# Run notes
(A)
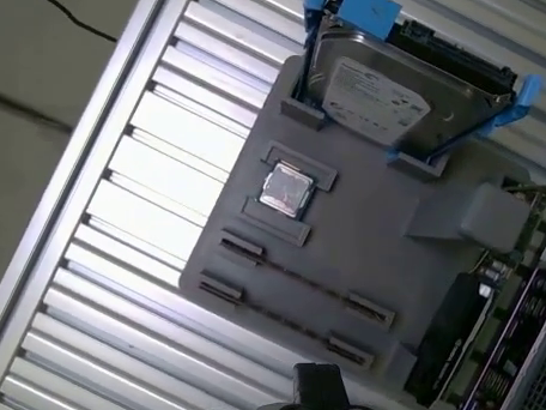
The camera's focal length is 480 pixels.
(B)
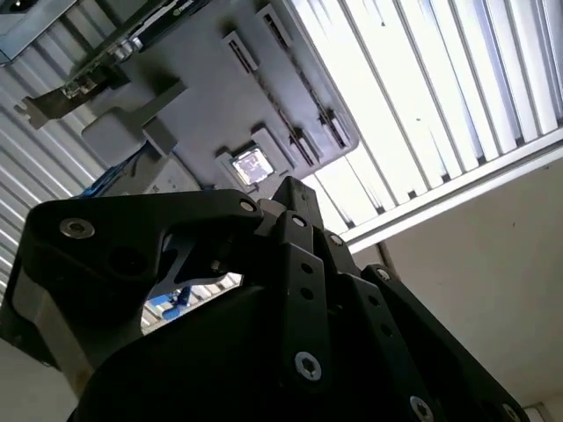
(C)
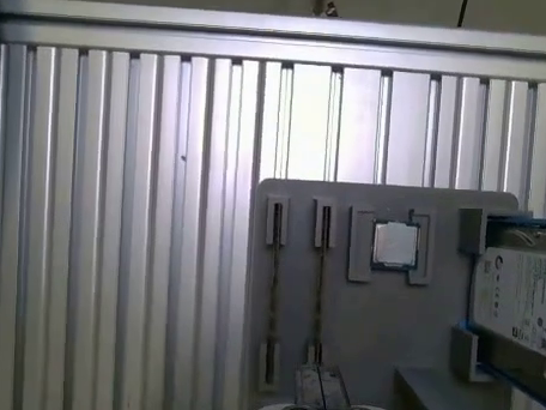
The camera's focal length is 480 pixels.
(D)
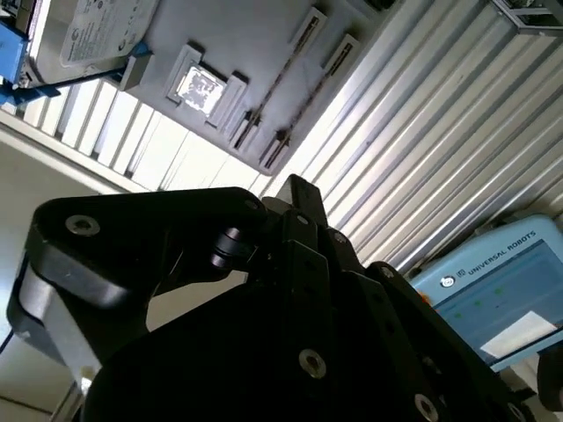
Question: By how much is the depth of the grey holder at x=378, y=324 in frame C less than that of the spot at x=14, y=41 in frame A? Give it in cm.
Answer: 84.2 centimetres.

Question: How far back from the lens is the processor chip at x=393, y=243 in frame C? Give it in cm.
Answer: About 35.6 centimetres.

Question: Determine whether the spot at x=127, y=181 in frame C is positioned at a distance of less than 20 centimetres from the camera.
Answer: No.

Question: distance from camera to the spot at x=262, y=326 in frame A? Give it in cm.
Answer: About 36.6 centimetres.

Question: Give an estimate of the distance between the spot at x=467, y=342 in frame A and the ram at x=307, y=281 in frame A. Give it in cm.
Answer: About 12.5 centimetres.

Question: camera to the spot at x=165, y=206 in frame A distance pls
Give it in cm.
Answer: About 38.1 centimetres.

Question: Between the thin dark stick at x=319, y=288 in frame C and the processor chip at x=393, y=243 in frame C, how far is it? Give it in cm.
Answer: About 6.6 centimetres.

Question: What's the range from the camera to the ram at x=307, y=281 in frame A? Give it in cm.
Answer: About 36.6 centimetres.

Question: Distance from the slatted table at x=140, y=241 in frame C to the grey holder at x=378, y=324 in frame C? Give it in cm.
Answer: About 19.9 centimetres.

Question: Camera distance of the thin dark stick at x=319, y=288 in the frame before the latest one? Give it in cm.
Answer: About 36.5 centimetres.

